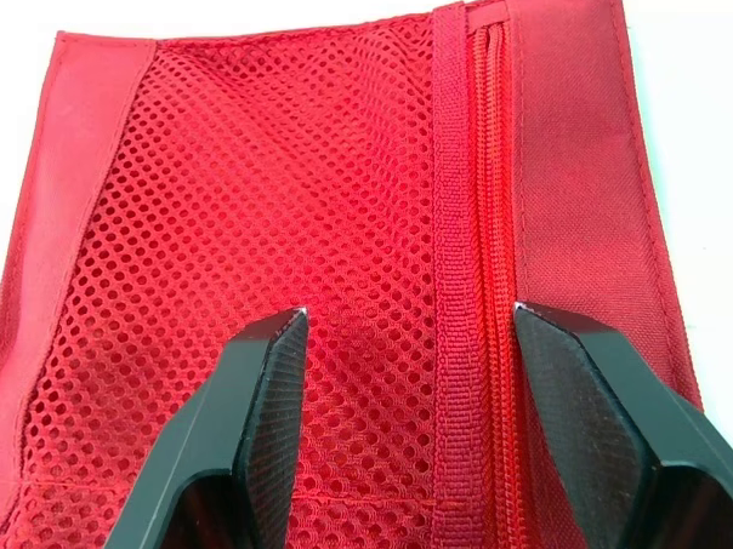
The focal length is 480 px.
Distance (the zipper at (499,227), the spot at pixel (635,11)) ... 2.9 in
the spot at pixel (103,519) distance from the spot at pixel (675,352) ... 5.1 in
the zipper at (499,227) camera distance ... 4.4 in
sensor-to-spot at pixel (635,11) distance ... 5.0 in
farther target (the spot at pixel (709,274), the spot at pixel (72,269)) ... The spot at pixel (72,269)
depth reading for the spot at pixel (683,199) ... 4.2 in
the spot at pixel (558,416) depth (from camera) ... 3.2 in
